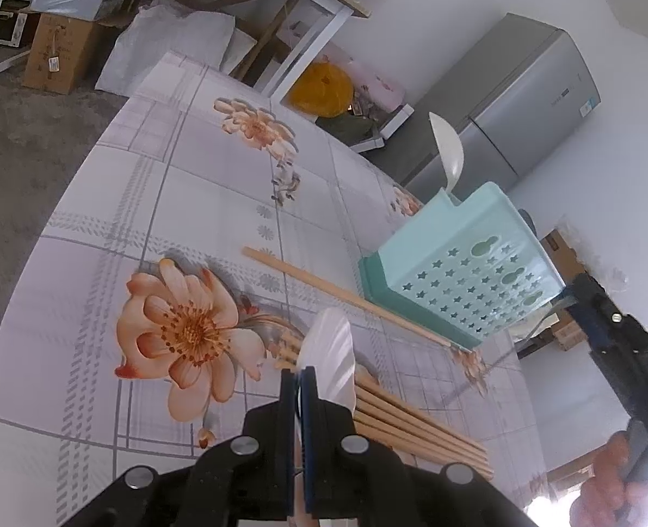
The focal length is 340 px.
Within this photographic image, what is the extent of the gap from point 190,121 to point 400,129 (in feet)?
6.70

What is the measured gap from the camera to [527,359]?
1460mm

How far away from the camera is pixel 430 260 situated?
9.83 inches

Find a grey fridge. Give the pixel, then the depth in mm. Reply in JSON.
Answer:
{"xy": [509, 107], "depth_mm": 1514}

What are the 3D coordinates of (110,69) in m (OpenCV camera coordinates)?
(-0.767, -0.764, 0.917)

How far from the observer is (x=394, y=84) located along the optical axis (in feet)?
6.17

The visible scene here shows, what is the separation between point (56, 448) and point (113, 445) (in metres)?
0.03

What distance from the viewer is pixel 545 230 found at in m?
1.65

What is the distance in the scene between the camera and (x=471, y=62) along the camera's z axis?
5.584 ft

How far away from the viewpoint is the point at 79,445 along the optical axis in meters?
0.09

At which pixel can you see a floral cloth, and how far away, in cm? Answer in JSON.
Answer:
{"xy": [194, 330], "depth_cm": 15.8}

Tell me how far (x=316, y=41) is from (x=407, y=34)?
1422mm

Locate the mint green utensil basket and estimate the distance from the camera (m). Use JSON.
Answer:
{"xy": [465, 275], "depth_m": 0.261}

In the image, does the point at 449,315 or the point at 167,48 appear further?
the point at 167,48

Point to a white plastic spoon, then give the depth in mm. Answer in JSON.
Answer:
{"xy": [328, 355], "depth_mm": 134}

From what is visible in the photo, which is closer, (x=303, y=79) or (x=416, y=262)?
(x=416, y=262)

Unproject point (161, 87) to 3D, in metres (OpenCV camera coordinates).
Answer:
(-0.163, -0.191, 0.287)

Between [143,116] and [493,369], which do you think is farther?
[493,369]

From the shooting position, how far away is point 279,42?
1.46 m

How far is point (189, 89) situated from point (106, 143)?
0.16 meters

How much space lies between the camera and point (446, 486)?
5.9cm
